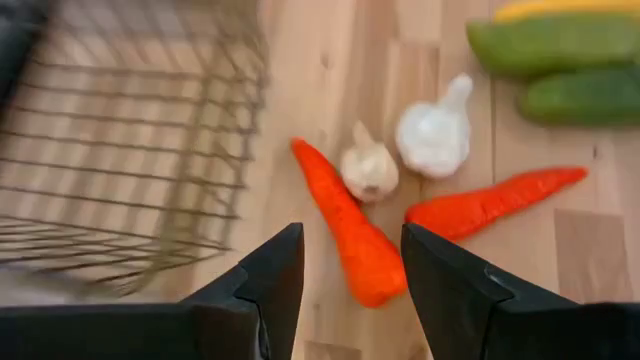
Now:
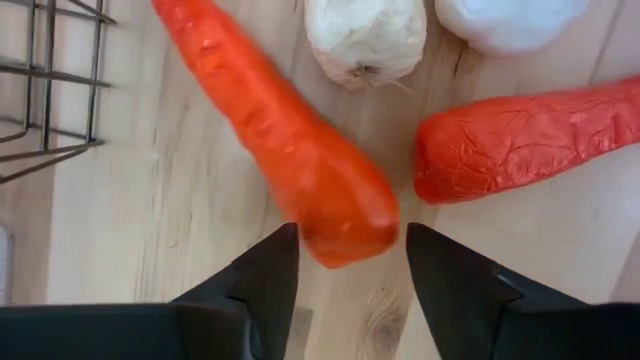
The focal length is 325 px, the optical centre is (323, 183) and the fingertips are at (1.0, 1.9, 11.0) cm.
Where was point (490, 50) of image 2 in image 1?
[431, 176]
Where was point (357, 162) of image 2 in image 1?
[383, 238]
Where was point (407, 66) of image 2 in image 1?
[391, 186]
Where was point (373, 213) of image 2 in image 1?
[393, 270]
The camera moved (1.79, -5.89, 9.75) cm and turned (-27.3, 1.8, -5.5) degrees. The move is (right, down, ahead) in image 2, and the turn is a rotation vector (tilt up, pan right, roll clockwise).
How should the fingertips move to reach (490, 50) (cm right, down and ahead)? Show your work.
Match in image 1: (431, 176)
Lens distortion: small
Corrected for the turn = (431, 176) rotated by (27.3, -1.8, 5.5) degrees = (441, 20)
Parallax in x = 441 - 490 = -49 px
Pixels from centre = 441 - 323 = 118 px
Depth = (focal length * move right - pixels from centre * move ahead) / parallax = (325 * 1.79 - 118 * 9.75) / (-49) = (581.75 - 1150.5) / (-49) = -568.75 / (-49) = 11.6 cm
Right of the camera = (x - centre x) * depth / focal length = (490 - 323) * 11.6 / 325 = 6.0 cm
Down from the camera = (y - centre y) * depth / focal length = (50 - 183) * 11.6 / 325 = -4.7 cm
Offset = (right, down, depth) - fingertips = (6.0, -4.7, 11.6) - (1.0, 1.9, 11.0) = (5.0, -6.6, 0.6) cm
Between the fingers? no
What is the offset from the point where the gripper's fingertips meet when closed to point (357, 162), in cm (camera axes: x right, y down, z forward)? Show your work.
Match in image 1: (383, 238)
Lens distortion: small
Corrected for the turn = (383, 238) rotated by (27.3, -1.8, 5.5) degrees = (376, 85)
Parallax in y = 85 - 162 = -77 px
Pixels from centre = 85 - 183 = -98 px
Depth = (focal length * move down - pixels from centre * move ahead) / parallax = (325 * (-5.89) - (-98) * 9.75) / (-77) = (-1914.25 - (-955.5)) / (-77) = -958.75 / (-77) = 12.5 cm
Right of the camera = (x - centre x) * depth / focal length = (357 - 323) * 12.5 / 325 = 1.3 cm
Down from the camera = (y - centre y) * depth / focal length = (162 - 183) * 12.5 / 325 = -0.8 cm
Offset = (right, down, depth) - fingertips = (1.3, -0.8, 12.5) - (1.0, 1.9, 11.0) = (0.3, -2.7, 1.5) cm
Between the fingers? no
